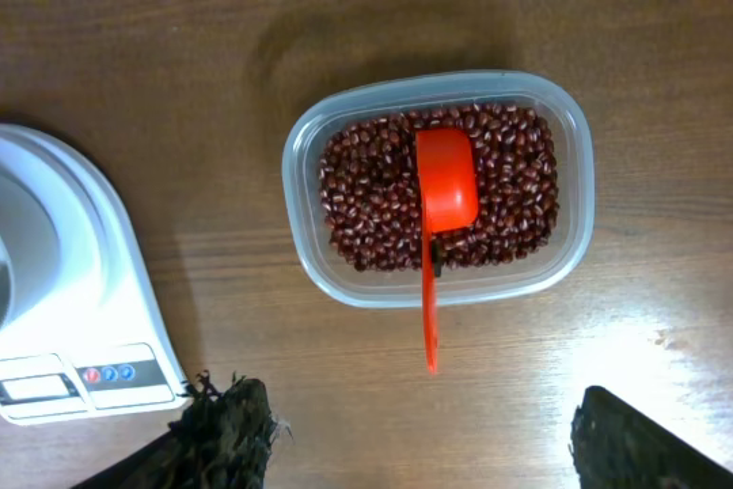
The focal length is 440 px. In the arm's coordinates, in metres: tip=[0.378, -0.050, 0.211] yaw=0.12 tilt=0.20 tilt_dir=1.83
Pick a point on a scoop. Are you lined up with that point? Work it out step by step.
Scoop: pixel (445, 162)
Where the gripper would land: (437, 241)
Error right in the image ≈ 0.004 m
Error up in the image ≈ 0.045 m
Image right, in the arm's axes = (cos(yaw), sin(yaw)) = (cos(0.12), sin(0.12)) = (0.993, 0.120)
Image up, in the arm's axes = (-sin(yaw), cos(yaw)) = (-0.120, 0.993)
Move = error right × image right + error up × image up = 0.004 × (0.993, 0.120) + 0.045 × (-0.120, 0.993) = (-0.001, 0.045) m
Target = tip + move = (0.378, -0.050) + (-0.001, 0.045) = (0.377, -0.005) m
Length of the move = √((-0.001)² + 0.045²) = 0.045 m
Lined up (within 0.02 m)? 0.045 ≥ 0.02, so no
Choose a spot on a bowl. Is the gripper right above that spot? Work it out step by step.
Bowl: pixel (364, 290)
Where the gripper would land: (437, 241)
Error right in the image ≈ -0.042 m
Error up in the image ≈ -0.027 m
Image right, in the arm's axes = (cos(yaw), sin(yaw)) = (cos(0.12), sin(0.12)) = (0.993, 0.120)
Image up, in the arm's axes = (-sin(yaw), cos(yaw)) = (-0.120, 0.993)
Move = error right × image right + error up × image up = -0.042 × (0.993, 0.120) + (-0.027) × (-0.120, 0.993) = (-0.038, -0.032) m
Target = tip + move = (0.378, -0.050) + (-0.038, -0.032) = (0.340, -0.082) m
Length of the move = √((-0.038)² + (-0.032)²) = 0.050 m
Lined up (within 0.02 m)? 0.050 ≥ 0.02, so no
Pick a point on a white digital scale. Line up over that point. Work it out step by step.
White digital scale: pixel (88, 366)
Where the gripper would land: (437, 241)
Error right in the image ≈ -0.262 m
Error up in the image ≈ -0.109 m
Image right, in the arm's axes = (cos(yaw), sin(yaw)) = (cos(0.12), sin(0.12)) = (0.993, 0.120)
Image up, in the arm's axes = (-sin(yaw), cos(yaw)) = (-0.120, 0.993)
Move = error right × image right + error up × image up = -0.262 × (0.993, 0.120) + (-0.109) × (-0.120, 0.993) = (-0.247, -0.140) m
Target = tip + move = (0.378, -0.050) + (-0.247, -0.140) = (0.131, -0.190) m
Length of the move = √((-0.247)² + (-0.140)²) = 0.284 m
Lined up before the move (within 0.02 m)? 0.284 ≥ 0.02, so no
